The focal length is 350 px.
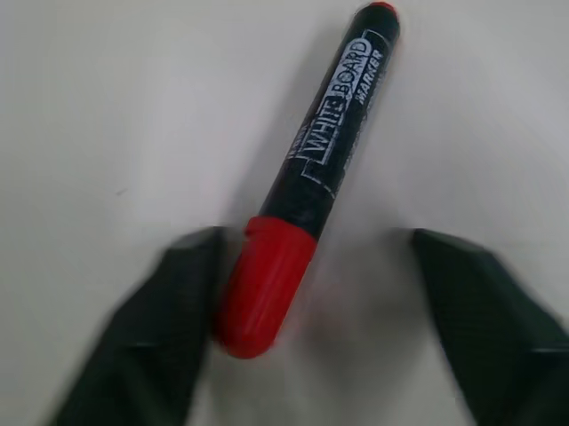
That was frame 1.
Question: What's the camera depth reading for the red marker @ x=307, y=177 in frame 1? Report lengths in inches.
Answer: 4

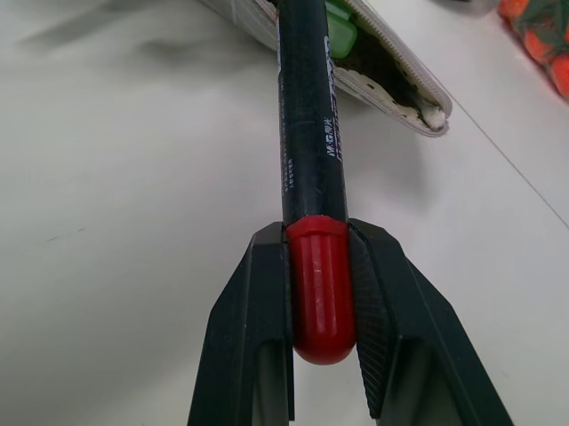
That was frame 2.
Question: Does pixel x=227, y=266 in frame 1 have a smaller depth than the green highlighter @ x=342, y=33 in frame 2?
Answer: yes

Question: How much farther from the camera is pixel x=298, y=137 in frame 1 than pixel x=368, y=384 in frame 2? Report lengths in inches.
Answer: 1

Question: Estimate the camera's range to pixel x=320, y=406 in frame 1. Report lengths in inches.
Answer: 3

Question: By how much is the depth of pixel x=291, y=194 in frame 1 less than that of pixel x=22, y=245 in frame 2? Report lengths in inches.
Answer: 2

